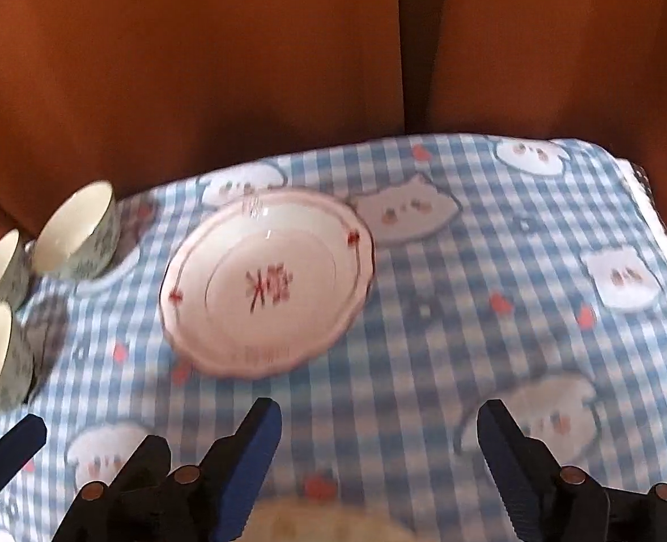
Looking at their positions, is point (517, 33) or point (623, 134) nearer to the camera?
point (517, 33)

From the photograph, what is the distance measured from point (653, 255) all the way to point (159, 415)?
50.2 cm

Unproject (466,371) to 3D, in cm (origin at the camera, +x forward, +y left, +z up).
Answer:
(22.6, -9.3, -7.0)

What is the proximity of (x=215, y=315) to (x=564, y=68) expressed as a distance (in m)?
0.452

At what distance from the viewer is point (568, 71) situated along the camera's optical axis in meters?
0.292

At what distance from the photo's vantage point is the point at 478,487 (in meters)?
0.177

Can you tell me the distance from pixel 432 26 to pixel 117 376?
0.449 metres

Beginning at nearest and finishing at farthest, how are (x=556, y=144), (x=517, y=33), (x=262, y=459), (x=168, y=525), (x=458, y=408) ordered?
(x=168, y=525) → (x=262, y=459) → (x=458, y=408) → (x=517, y=33) → (x=556, y=144)

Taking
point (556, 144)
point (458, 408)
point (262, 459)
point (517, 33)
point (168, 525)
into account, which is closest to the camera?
point (168, 525)

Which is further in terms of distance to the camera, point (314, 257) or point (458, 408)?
point (314, 257)

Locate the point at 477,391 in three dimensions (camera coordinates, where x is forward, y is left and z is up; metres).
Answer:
(0.216, -0.099, -0.082)

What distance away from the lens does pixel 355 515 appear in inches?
5.91

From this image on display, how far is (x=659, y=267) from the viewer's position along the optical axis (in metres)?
0.249

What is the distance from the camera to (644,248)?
265mm

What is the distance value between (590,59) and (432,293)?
1.145 ft

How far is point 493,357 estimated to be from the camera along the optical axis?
0.228 metres

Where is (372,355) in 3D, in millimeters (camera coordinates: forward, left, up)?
(244, -28, -60)

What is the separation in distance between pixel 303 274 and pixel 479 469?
0.198 meters

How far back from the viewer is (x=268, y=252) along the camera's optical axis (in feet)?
1.001

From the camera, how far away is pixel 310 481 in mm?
196

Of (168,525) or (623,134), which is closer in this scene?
(168,525)

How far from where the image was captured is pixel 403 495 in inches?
7.21

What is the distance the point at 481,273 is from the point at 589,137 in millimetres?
310
